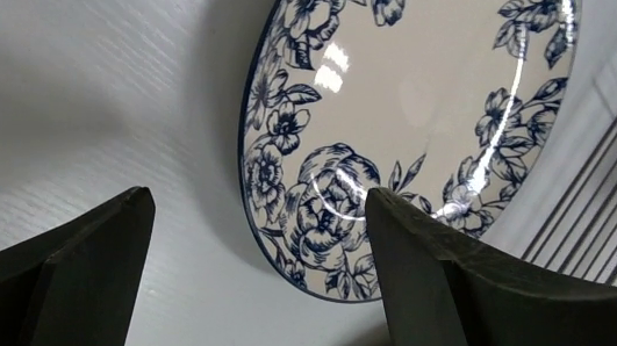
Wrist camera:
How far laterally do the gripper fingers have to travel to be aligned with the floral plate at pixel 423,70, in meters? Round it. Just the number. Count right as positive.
0.08
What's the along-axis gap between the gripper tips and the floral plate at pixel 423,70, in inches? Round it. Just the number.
3
